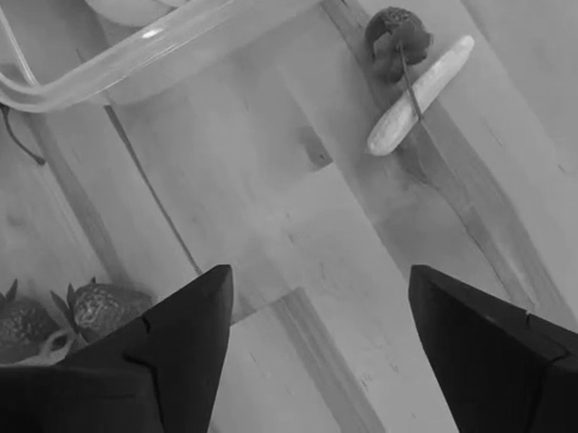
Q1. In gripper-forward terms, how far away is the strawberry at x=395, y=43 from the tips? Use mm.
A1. Approx. 87 mm

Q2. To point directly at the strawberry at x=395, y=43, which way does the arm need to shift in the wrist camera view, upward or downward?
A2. Up

